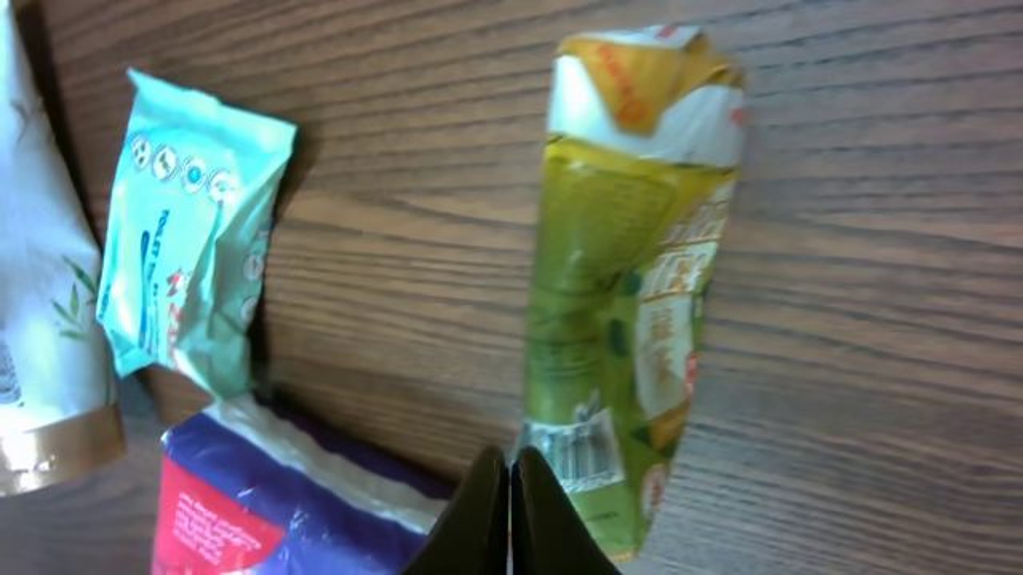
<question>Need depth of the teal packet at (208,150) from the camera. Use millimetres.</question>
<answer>approximately 190 millimetres</answer>
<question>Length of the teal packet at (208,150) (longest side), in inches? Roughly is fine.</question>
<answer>approximately 4 inches</answer>
